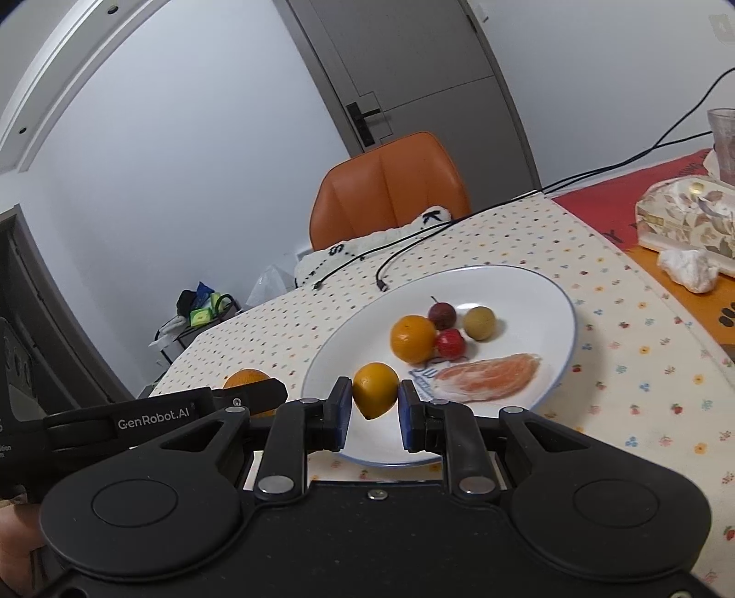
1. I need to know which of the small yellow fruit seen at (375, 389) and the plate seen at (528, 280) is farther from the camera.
plate
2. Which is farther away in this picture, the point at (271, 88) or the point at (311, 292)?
point at (271, 88)
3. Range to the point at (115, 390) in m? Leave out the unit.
2.10
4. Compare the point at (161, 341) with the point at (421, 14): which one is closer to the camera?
point at (421, 14)
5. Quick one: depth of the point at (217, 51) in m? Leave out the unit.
1.30
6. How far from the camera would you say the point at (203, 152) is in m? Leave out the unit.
1.57
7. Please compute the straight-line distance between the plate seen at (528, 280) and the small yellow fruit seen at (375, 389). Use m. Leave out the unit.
0.18
